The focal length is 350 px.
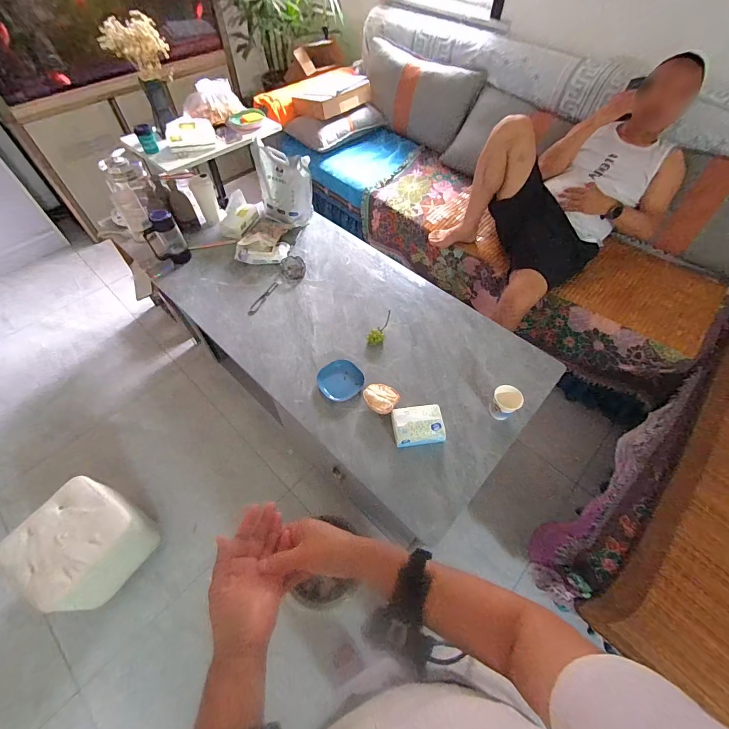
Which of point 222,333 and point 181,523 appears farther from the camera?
point 181,523

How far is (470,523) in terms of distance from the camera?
1280 mm

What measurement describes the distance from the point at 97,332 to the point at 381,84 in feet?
6.696

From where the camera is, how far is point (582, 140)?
1.353m

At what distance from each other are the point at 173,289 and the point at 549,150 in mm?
1569

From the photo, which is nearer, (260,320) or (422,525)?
(422,525)

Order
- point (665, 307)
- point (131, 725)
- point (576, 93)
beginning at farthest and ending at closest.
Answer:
point (576, 93) > point (665, 307) > point (131, 725)

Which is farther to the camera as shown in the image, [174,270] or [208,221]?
[208,221]

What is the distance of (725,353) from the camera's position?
48.78 inches

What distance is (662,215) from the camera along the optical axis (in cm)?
140.8

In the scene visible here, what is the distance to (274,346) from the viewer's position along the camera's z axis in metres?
1.114

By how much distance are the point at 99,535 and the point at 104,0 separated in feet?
7.938

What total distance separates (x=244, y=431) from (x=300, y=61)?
212.5 cm

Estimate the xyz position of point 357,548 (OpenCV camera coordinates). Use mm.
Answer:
(-9, 224, 428)

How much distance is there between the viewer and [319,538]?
0.431m

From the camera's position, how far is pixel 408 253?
1.759 metres

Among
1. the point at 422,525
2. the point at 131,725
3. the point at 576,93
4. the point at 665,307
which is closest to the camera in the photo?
the point at 422,525

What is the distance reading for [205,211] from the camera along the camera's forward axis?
4.680 feet

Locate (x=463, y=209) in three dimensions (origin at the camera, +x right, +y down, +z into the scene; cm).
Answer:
(45.9, -71.9, 163.0)

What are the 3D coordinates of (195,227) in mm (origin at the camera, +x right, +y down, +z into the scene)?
(-694, -564, 1439)

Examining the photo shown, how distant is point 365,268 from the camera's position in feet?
4.304

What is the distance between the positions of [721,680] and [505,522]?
0.608 metres

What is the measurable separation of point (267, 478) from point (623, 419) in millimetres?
1419
